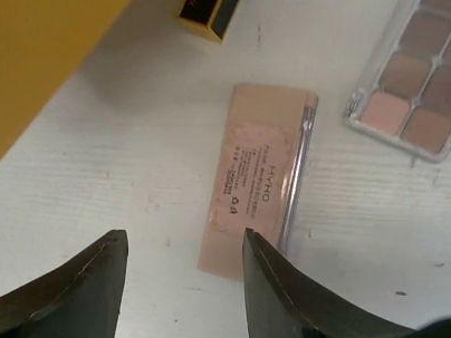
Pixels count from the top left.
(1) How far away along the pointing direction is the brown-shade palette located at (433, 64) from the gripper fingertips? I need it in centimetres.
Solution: 9.9
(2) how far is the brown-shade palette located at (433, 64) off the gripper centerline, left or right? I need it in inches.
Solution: 4.6 to the right
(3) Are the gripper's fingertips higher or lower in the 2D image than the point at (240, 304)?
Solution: higher
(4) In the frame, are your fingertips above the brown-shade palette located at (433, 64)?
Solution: no
